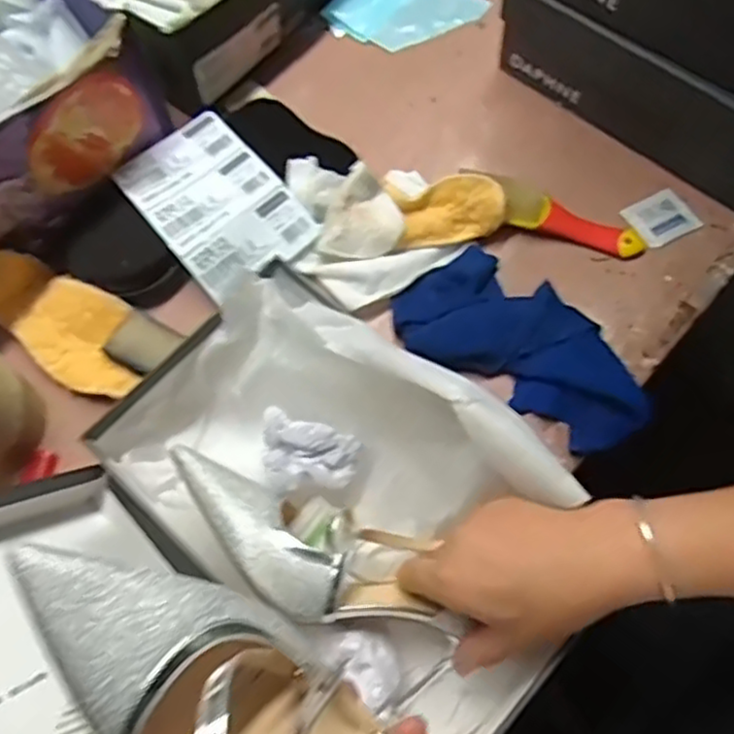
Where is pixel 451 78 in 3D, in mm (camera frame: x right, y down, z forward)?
(77, -263, 657)

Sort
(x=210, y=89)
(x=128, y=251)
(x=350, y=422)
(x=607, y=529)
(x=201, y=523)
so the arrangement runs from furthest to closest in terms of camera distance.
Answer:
(x=210, y=89)
(x=128, y=251)
(x=350, y=422)
(x=201, y=523)
(x=607, y=529)

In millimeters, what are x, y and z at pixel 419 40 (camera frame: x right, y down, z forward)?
(49, -304, 672)

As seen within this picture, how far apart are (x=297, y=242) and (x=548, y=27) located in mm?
268

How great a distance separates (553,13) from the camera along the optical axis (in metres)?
0.570

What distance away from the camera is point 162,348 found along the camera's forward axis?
552 mm

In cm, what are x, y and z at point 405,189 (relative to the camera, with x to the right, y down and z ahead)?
(3.2, -14.7, 59.8)

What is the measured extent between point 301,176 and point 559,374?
254 millimetres

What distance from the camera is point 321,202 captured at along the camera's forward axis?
57.7 cm

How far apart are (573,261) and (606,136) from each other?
0.124 meters

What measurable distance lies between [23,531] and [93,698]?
234mm

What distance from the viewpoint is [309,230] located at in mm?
576

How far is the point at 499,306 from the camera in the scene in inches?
21.85

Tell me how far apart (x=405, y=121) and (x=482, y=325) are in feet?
0.767

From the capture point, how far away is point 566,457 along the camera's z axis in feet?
1.706

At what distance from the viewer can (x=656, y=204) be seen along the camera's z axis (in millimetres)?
591

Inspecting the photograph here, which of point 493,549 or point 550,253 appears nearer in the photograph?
point 493,549

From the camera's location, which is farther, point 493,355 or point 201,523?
point 493,355

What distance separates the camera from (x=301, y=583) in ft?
1.382

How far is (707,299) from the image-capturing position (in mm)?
563

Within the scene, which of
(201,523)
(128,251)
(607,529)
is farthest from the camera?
(128,251)

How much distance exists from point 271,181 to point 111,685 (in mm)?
409
